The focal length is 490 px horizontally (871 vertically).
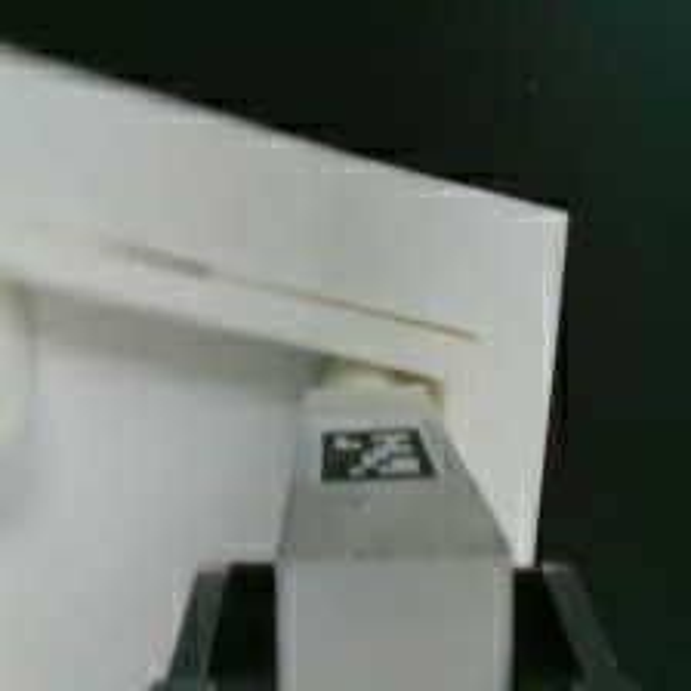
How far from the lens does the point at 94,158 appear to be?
0.11m

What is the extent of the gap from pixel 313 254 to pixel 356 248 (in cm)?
1.1

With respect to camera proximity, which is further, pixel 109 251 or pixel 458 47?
pixel 458 47

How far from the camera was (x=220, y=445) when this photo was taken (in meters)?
0.15

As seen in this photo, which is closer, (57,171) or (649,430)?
(57,171)

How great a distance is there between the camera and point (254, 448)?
147mm

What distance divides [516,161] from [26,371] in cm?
14.8

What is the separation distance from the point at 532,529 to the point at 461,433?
24 millimetres

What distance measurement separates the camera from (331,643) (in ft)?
0.21

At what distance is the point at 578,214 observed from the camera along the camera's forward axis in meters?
0.15

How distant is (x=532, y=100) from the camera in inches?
5.77

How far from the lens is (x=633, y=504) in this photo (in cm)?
15.9

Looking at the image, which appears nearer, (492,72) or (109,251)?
(109,251)

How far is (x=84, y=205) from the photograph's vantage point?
0.11 metres

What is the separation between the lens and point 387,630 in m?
0.06

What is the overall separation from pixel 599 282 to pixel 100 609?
0.16 m

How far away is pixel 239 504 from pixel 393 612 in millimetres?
94

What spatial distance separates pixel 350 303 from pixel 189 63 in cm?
6.5

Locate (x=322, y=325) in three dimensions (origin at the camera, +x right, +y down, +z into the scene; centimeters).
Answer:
(-0.7, -0.2, 11.9)

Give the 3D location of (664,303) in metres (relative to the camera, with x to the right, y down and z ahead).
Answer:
(0.099, -0.006, 0.154)

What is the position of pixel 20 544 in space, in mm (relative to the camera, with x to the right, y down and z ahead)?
(-99, 35, 147)
